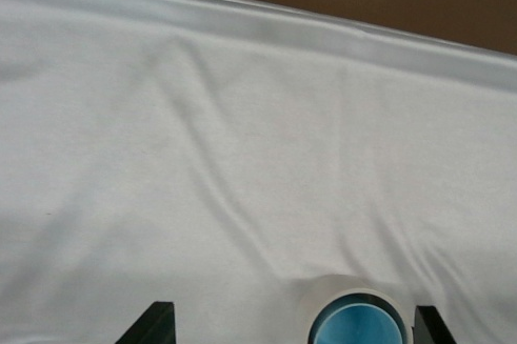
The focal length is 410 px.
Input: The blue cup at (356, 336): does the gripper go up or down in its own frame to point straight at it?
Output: down
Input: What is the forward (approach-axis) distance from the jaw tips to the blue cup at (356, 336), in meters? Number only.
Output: 0.235
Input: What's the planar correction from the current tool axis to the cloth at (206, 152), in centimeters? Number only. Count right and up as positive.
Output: -10.5, +5.8
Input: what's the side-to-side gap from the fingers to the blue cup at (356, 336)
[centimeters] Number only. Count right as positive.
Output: +4.5
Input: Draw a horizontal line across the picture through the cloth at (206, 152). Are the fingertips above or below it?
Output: below
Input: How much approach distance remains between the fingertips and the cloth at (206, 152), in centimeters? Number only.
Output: 25.2
